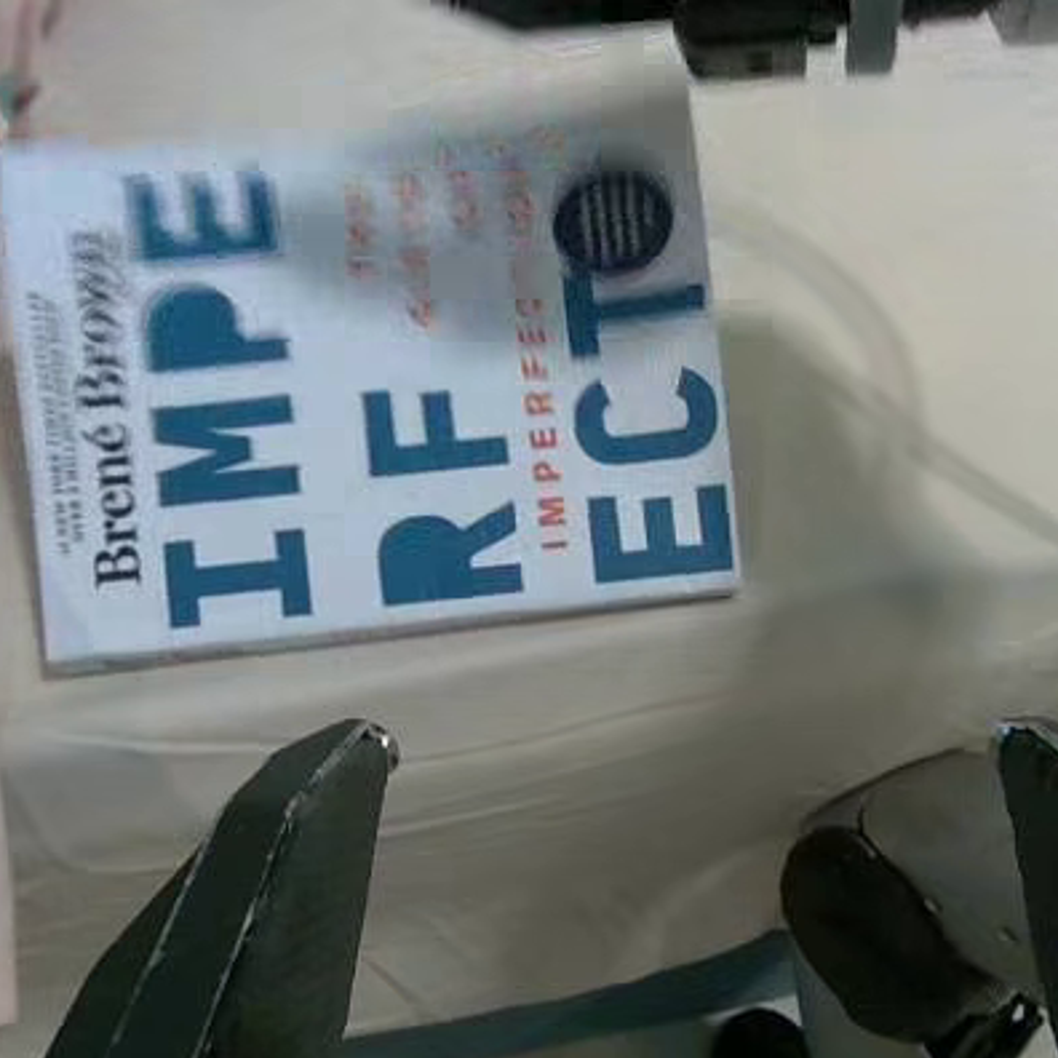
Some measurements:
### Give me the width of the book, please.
about 0.211m

